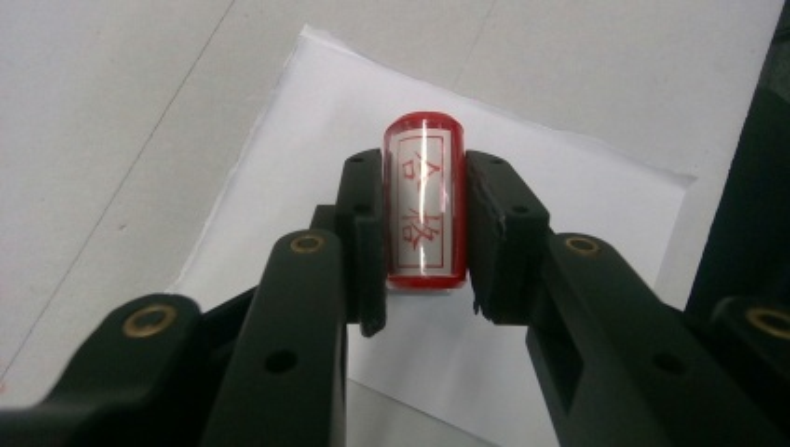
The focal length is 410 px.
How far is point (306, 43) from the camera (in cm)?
15.3
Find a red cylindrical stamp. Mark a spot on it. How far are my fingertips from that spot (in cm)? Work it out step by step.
Where the fingertips would meet: pixel (413, 206), depth ≈ 10.8 cm
Red cylindrical stamp: pixel (423, 202), depth ≈ 10.4 cm
Ahead = object depth - fingertip depth = 10.4 - 10.8 = -0.4 cm
Right of the fingertips ≈ 0.3 cm
Down from the fingertips ≈ -0.1 cm
Straight-line distance = √(ahead² + right² + down²) = √((-0.4)² + 0.3² + (-0.1)²) = 0.5 cm
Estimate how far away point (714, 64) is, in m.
0.161
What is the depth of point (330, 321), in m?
0.061
